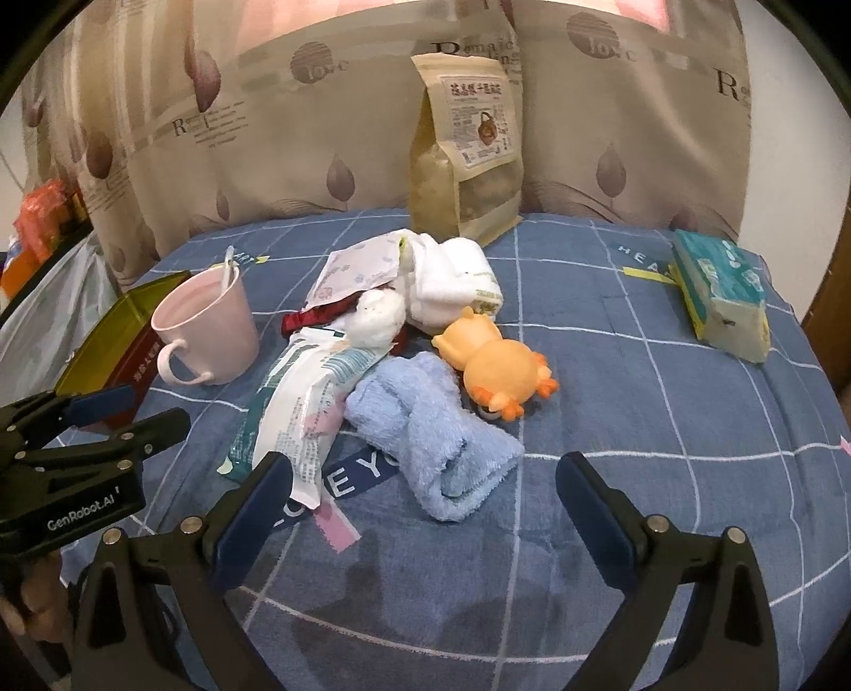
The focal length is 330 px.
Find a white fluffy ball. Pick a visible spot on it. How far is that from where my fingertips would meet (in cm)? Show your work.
Where the fingertips would meet: at (425, 449), depth ≈ 12.9 cm
White fluffy ball: at (377, 315), depth ≈ 21.9 cm
Ahead = object depth - fingertip depth = 21.9 - 12.9 = 9.0 cm
Right of the fingertips ≈ -3.2 cm
Down from the fingertips ≈ -6.6 cm
Distance = √(ahead² + right² + down²) = √(9.0² + (-3.2)² + (-6.6)²) = 11.6 cm
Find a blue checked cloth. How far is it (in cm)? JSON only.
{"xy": [638, 425], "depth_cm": 19.5}
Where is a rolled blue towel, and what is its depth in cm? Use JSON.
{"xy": [431, 441], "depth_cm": 16.7}
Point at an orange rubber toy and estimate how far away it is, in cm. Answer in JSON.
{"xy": [494, 366], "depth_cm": 19.8}
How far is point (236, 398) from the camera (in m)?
0.249
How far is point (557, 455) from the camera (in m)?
0.190
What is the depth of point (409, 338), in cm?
28.1
